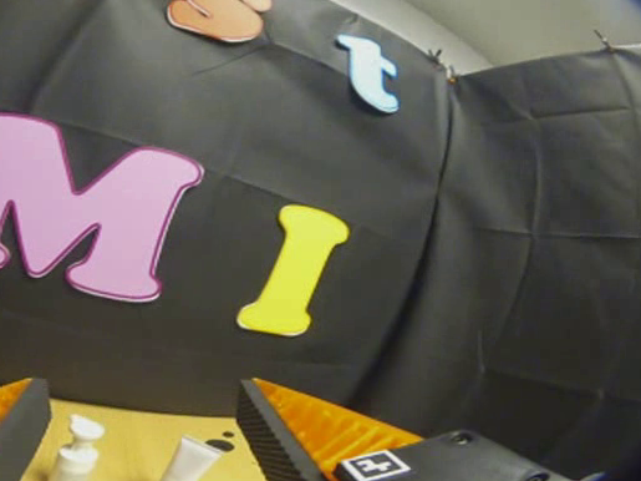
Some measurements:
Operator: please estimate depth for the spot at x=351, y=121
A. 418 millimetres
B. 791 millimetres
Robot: B. 791 millimetres
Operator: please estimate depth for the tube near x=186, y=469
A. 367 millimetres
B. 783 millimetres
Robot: A. 367 millimetres
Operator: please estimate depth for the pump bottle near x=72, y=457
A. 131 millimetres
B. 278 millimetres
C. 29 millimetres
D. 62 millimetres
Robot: B. 278 millimetres
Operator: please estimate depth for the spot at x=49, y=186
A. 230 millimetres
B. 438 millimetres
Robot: B. 438 millimetres
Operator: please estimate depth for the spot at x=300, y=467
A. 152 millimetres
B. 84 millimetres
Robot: B. 84 millimetres
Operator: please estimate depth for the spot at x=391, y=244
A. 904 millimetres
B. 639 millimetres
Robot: A. 904 millimetres
